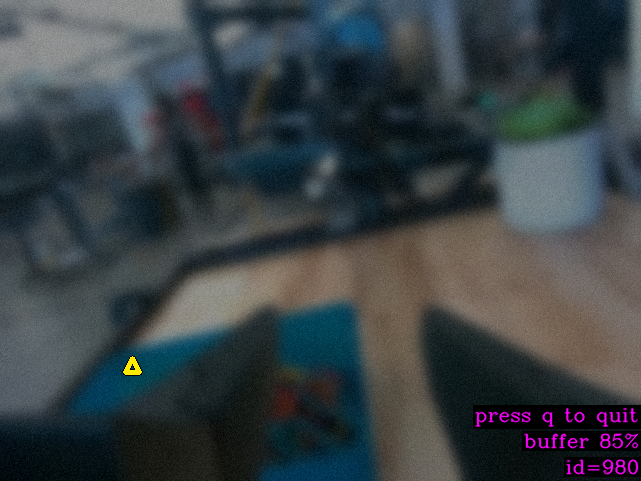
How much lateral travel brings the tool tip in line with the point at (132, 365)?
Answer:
7.8 inches left.
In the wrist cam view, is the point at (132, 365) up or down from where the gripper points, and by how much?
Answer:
8.4 inches down.
